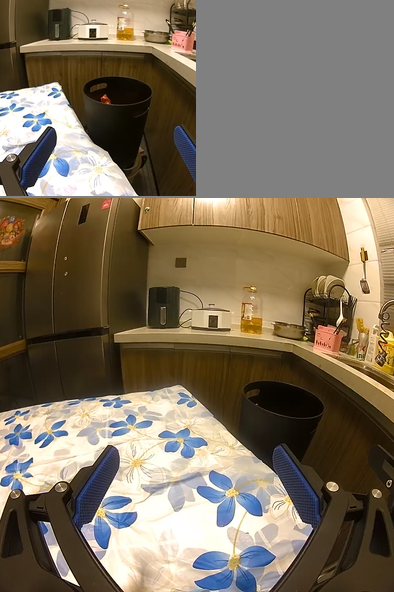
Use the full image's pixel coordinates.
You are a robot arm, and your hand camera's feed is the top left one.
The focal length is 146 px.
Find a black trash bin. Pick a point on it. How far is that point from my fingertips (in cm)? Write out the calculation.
Where the fingertips would meet: at (116, 127), depth ≈ 12.9 cm
Black trash bin: at (117, 116), depth ≈ 37.9 cm
Forward = object depth - fingertip depth = 37.9 - 12.9 = 25.0 cm
Right of the fingertips ≈ 0.5 cm
Down from the fingertips ≈ 4.2 cm
Straight-line distance = sqrt(forward^2 + right^2 + down^2) = sqrt(25.0^2 + 0.5^2 + 4.2^2) = 25.4 cm
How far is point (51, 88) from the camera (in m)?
0.63
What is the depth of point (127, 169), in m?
0.51
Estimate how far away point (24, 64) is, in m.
0.98
